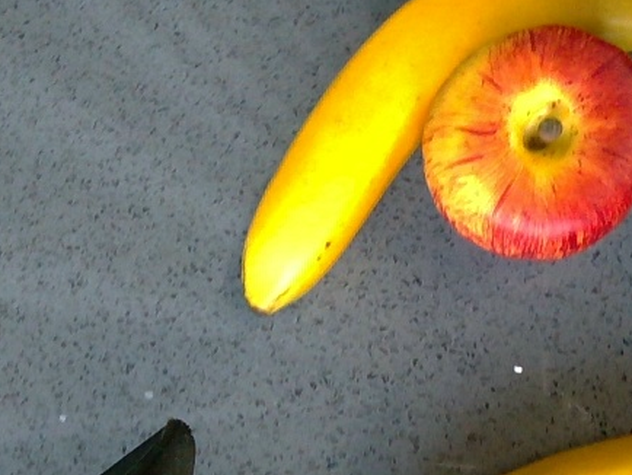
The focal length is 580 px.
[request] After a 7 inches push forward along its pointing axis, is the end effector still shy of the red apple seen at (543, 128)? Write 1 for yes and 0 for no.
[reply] 0
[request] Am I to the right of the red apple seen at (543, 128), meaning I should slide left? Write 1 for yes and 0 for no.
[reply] 0
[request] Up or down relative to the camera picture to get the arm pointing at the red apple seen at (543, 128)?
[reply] Up
